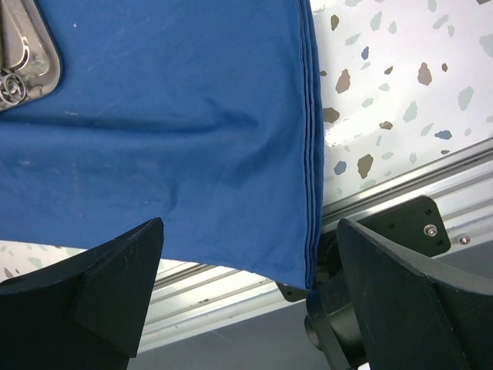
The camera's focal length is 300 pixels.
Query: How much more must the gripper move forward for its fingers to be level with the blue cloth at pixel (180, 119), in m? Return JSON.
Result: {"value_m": 0.184}
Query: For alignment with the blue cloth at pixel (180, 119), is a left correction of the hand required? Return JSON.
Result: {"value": true}
